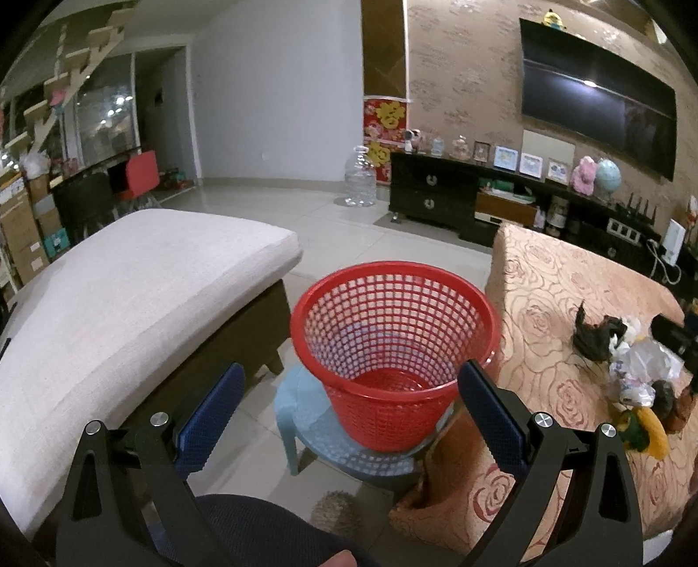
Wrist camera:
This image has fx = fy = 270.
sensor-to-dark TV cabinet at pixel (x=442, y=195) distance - 54 inches.
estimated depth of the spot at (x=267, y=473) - 20 inches.
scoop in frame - NO.
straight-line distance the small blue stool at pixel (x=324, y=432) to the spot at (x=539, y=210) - 65 inches.
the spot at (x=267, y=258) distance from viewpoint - 19 inches.
